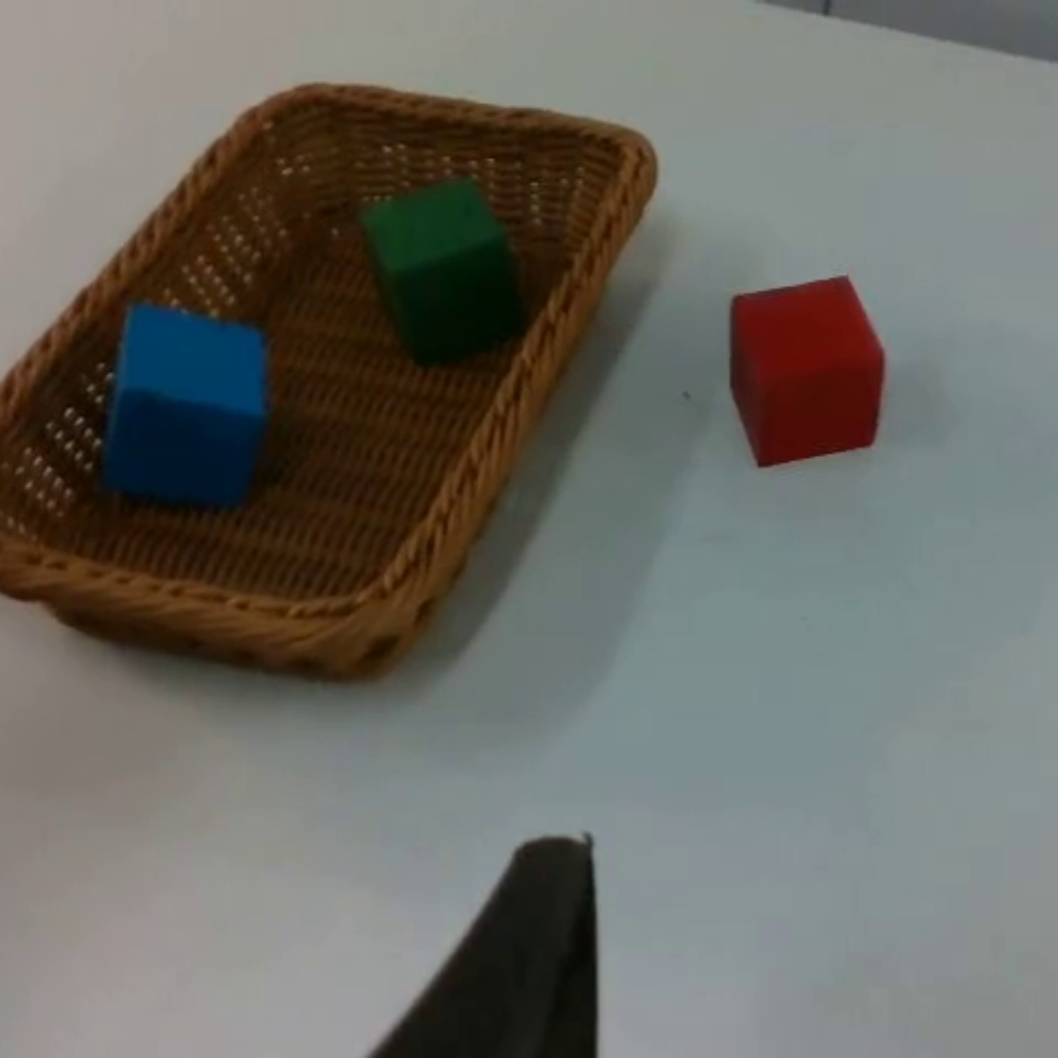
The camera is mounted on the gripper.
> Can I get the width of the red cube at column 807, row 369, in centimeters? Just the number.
6.2
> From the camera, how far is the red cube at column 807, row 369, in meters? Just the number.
0.505
